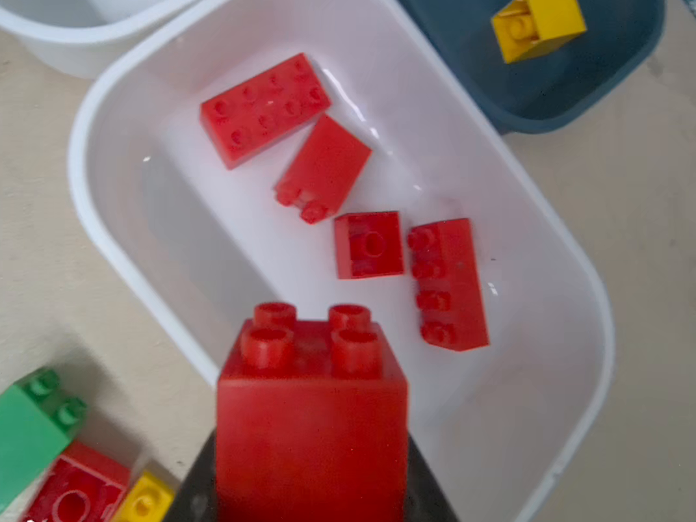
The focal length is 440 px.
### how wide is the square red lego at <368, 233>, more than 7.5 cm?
No.

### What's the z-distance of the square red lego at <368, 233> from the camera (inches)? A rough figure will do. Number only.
9

